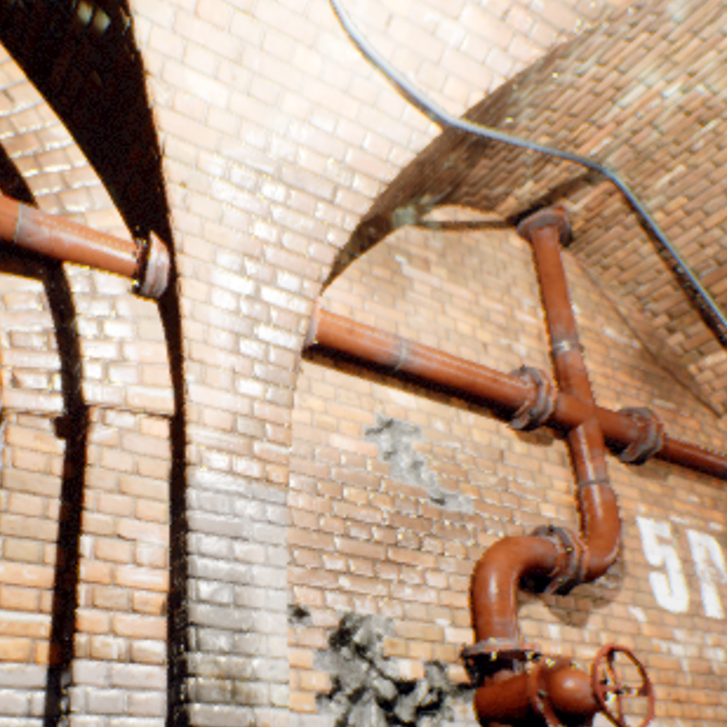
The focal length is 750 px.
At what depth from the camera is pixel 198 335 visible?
3.21 m

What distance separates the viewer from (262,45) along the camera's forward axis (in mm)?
3524

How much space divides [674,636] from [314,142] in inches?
140

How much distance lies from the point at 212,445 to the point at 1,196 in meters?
1.32

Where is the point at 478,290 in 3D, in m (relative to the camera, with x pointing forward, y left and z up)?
(5.18, -0.68, 0.41)

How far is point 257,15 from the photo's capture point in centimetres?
349

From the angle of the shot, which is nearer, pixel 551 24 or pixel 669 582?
pixel 551 24

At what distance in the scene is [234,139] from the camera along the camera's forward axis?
3488 millimetres

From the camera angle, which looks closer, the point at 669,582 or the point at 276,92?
the point at 276,92

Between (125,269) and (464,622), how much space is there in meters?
2.33

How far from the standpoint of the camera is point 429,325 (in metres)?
4.69

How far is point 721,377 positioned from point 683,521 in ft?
4.61

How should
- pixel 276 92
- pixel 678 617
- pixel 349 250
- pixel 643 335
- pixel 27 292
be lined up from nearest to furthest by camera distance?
pixel 27 292 < pixel 276 92 < pixel 349 250 < pixel 678 617 < pixel 643 335

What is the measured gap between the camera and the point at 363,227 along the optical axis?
475 centimetres

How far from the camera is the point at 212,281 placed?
3.34 metres

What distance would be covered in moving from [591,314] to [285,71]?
10.4ft

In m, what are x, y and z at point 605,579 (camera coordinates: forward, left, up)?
(4.59, -1.40, -1.30)

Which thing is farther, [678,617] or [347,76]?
[678,617]

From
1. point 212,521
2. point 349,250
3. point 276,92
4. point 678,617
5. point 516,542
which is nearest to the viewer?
point 212,521

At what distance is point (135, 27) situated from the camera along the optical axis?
3.23 metres

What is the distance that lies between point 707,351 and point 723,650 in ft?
7.56

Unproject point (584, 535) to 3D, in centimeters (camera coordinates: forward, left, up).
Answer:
(454, -125, -103)

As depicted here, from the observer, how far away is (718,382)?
6.35 metres
